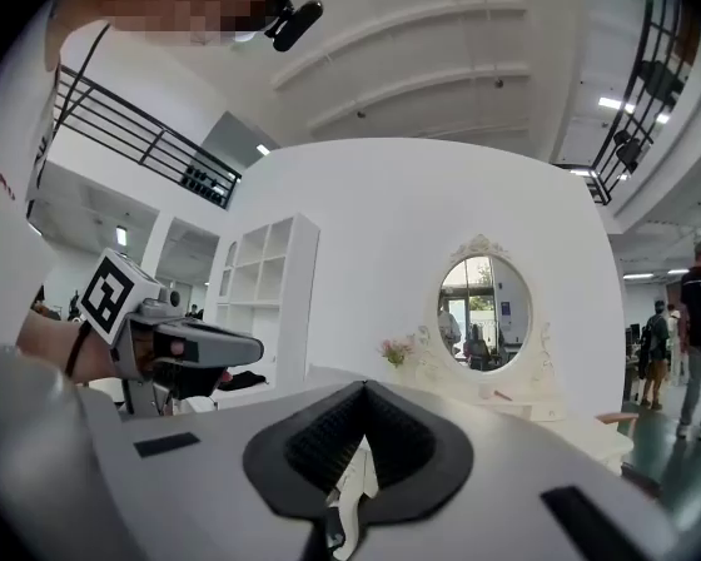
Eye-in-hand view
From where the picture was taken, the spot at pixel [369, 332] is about 103.7 centimeters away.
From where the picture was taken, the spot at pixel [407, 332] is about 92.6 centimeters away.
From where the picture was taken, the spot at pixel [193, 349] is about 13.5 centimeters away.
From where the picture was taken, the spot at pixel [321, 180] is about 167.0 centimeters away.
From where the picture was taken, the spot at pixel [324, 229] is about 145.4 centimeters away.
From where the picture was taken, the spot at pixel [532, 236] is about 70.9 centimeters away.
